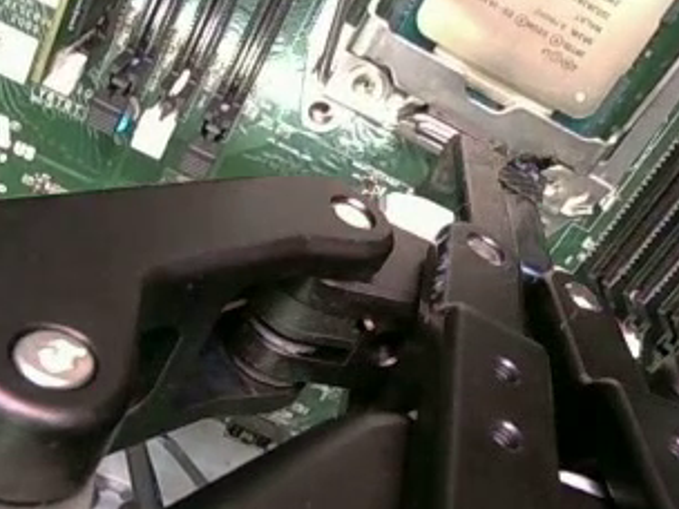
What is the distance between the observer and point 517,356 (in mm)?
97

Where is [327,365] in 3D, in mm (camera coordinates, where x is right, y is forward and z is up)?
(-1, 110, -14)

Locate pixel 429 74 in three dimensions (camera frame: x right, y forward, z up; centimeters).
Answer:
(1.9, 18.1, 3.7)

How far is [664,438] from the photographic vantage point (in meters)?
0.09

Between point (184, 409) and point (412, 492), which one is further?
point (184, 409)

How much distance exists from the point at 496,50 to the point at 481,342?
0.10 m

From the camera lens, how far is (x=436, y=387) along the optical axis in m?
0.09

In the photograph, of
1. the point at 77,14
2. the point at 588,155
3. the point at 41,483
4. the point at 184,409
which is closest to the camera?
the point at 41,483

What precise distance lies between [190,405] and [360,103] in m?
0.10

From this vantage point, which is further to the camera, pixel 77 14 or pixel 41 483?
pixel 77 14

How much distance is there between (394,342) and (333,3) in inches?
3.59

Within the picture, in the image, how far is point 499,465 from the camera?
7.7 centimetres

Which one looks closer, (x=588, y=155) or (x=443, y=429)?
(x=443, y=429)

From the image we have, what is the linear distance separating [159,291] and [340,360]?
32mm

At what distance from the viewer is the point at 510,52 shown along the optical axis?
176 millimetres

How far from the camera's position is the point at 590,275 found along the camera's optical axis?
205mm

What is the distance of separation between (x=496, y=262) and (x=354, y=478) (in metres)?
0.05

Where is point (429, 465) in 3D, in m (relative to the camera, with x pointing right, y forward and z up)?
(0.008, 0.076, -0.018)

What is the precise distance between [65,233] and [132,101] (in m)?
0.11

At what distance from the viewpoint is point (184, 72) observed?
0.19 meters

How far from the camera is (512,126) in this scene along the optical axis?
0.607 feet

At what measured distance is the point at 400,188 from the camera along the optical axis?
20.4cm

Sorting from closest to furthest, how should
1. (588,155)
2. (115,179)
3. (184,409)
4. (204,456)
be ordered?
1. (184,409)
2. (588,155)
3. (115,179)
4. (204,456)
